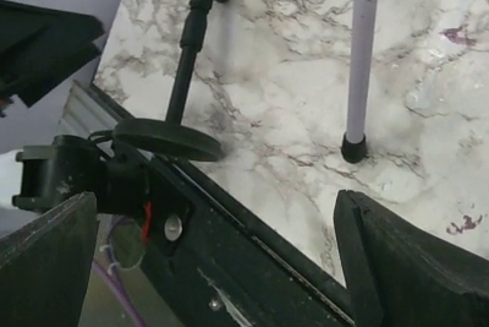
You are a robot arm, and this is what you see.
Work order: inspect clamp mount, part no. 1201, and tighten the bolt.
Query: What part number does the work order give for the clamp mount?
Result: 1201
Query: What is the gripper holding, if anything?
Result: Nothing
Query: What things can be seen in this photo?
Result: A marble-patterned surface, a pale pole with a black tip, a black pole, a round dark disc, a dark metal rail, a purple cable and two dark gripper fingers.
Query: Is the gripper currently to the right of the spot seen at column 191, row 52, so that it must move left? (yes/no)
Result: yes
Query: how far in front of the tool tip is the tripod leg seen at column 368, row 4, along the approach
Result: 14.5 cm
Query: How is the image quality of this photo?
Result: The photo is a little soft and grainy, but the main things can be made out.
